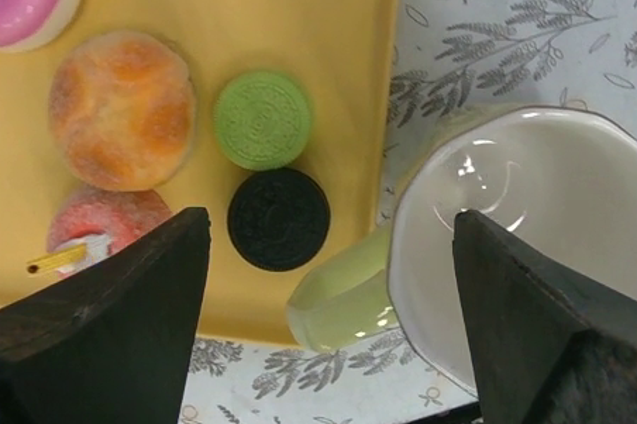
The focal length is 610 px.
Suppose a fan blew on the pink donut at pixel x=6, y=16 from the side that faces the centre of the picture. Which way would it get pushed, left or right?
Left.
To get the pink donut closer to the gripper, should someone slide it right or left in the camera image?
Right.
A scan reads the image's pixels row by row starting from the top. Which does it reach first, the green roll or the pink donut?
The pink donut.
